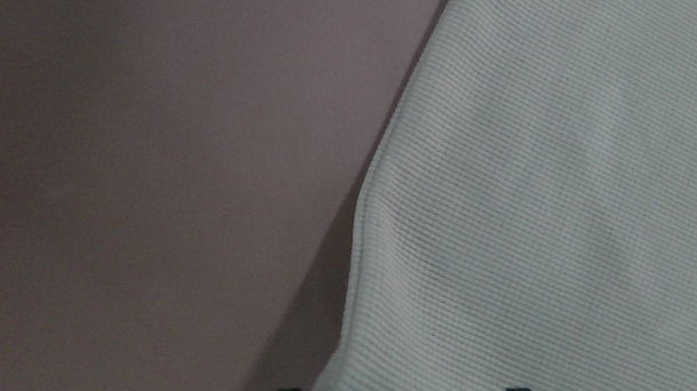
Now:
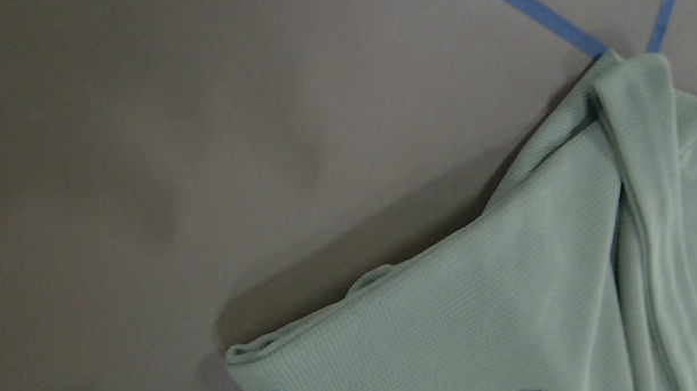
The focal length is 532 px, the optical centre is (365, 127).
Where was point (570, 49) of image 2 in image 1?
out of view
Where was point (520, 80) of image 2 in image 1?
out of view
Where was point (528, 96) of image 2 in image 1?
out of view
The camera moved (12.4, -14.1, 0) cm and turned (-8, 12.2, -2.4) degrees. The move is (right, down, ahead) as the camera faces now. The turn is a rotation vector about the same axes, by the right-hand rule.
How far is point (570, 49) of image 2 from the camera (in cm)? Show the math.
In image 1: out of view, so can't triangulate
Estimated depth ≈ 27.3 cm
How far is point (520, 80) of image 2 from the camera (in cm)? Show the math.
In image 1: out of view, so can't triangulate
Estimated depth ≈ 26.3 cm
